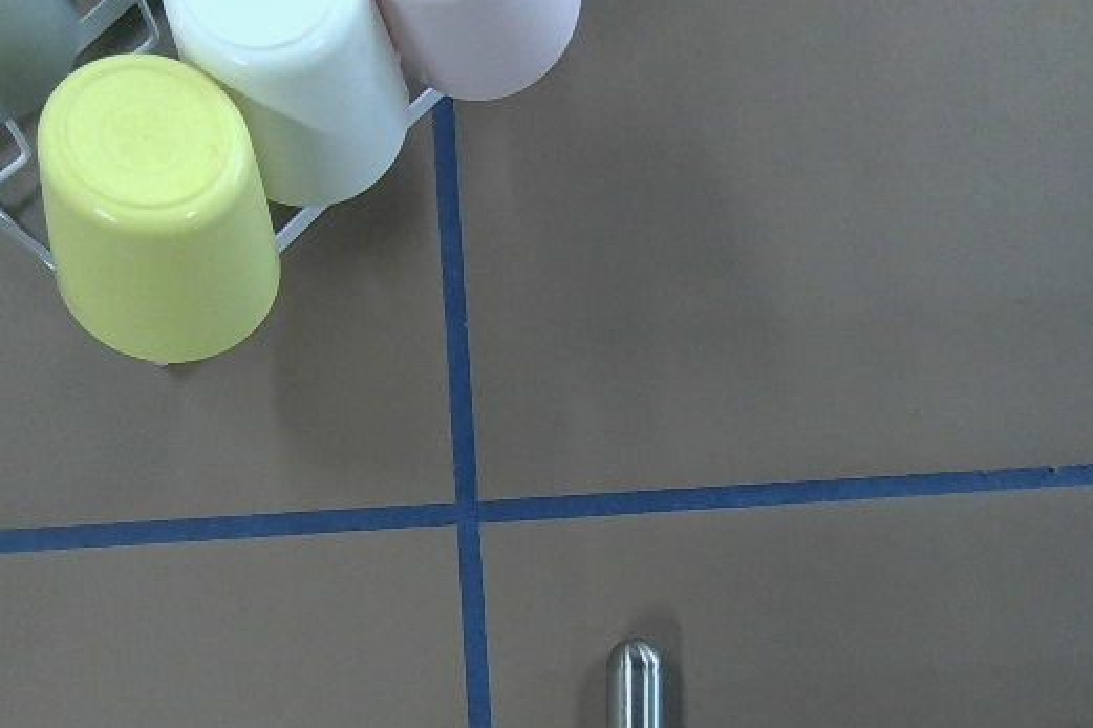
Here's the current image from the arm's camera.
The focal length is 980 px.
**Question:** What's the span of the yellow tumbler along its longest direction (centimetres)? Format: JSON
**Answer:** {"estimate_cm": 9.7}

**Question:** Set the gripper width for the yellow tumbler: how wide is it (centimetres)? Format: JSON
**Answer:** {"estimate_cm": 6.1}

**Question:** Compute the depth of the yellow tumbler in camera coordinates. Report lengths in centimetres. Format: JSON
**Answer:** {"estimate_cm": 27.8}

